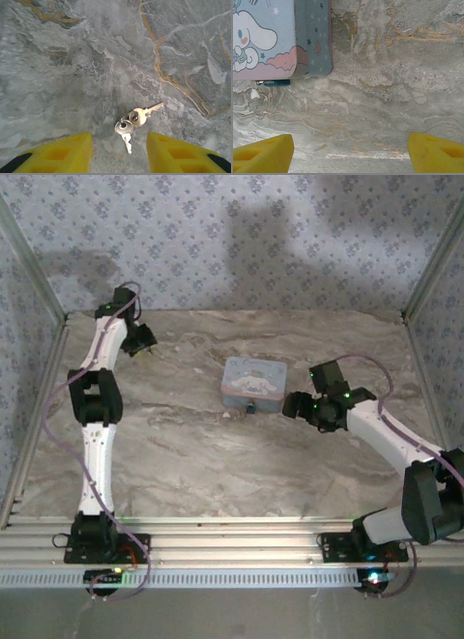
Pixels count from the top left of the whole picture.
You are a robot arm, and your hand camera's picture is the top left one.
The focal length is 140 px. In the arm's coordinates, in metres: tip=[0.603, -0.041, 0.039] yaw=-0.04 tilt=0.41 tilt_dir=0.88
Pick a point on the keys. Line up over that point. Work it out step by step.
Keys: at (131, 120)
Where the gripper would land: (114, 131)
Offset right in the picture ≈ 0.014 m
Offset up in the picture ≈ 0.007 m
Picture right, in the arm's axes = (cos(yaw), sin(yaw)) = (cos(-0.04), sin(-0.04)) = (0.999, -0.040)
Picture up, in the arm's axes = (-sin(yaw), cos(yaw)) = (0.040, 0.999)
Move = offset right · picture right + offset up · picture up = 0.014 · (0.999, -0.040) + 0.007 · (0.040, 0.999) = (0.014, 0.006) m
New position = tip + move = (0.603, -0.041) + (0.014, 0.006) = (0.617, -0.035) m
Distance to move = √(0.014² + 0.006²) = 0.015 m
Lined up to begin with (within 0.02 m)? 0.015 < 0.02, so yes
